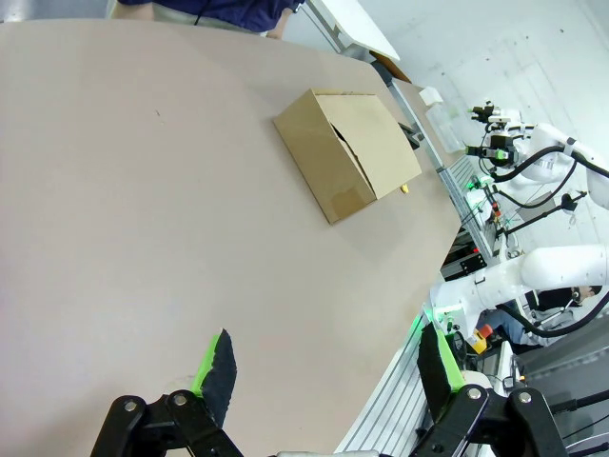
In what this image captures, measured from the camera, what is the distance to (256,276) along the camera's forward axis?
0.369 meters

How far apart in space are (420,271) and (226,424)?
49.7 cm

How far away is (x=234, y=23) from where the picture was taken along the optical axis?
59.3 cm

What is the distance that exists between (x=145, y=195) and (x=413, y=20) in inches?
135.65

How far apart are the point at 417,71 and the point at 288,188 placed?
3.184 m

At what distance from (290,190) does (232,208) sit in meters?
0.110

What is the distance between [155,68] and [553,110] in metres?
3.360

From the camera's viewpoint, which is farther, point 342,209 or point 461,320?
point 461,320

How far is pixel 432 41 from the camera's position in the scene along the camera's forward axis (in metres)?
2.809

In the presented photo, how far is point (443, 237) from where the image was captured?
837mm

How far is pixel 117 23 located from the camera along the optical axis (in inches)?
13.68

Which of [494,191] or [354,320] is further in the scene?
[494,191]

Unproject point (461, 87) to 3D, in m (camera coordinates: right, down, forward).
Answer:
(1.496, -1.399, 2.860)

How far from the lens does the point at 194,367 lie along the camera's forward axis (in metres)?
0.277

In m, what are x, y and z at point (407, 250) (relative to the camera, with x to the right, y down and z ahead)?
(0.201, 0.033, 0.651)

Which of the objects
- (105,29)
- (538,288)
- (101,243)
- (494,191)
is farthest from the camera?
(494,191)

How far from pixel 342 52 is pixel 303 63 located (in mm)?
774

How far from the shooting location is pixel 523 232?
3013 millimetres

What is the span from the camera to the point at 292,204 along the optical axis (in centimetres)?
45.9

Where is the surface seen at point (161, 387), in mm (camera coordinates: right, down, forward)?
(-118, 126, 248)

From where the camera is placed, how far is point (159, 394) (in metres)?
0.244

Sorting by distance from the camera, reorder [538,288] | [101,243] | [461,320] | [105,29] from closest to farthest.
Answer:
[101,243] → [105,29] → [538,288] → [461,320]

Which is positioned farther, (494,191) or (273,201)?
(494,191)
